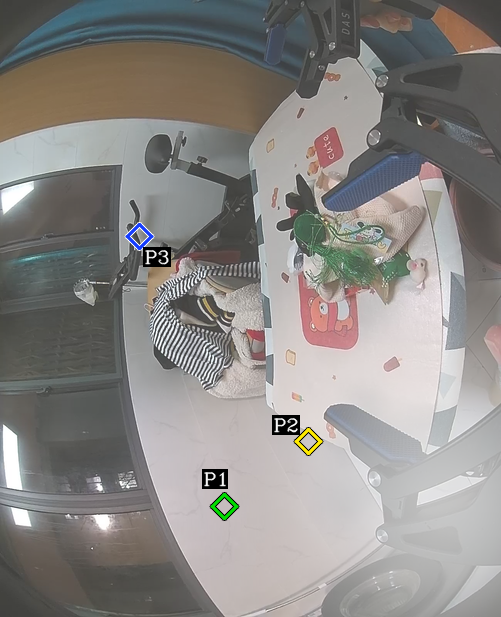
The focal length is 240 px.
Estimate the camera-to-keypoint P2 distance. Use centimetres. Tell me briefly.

Close to 111.7 centimeters.

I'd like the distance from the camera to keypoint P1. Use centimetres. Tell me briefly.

Keypoint P1 sits about 76.3 centimeters away.

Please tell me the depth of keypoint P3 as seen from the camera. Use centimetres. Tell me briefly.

Its depth is about 136.8 centimeters.

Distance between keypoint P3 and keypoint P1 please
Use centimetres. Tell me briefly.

Roughly 159.4 centimeters in a straight line.

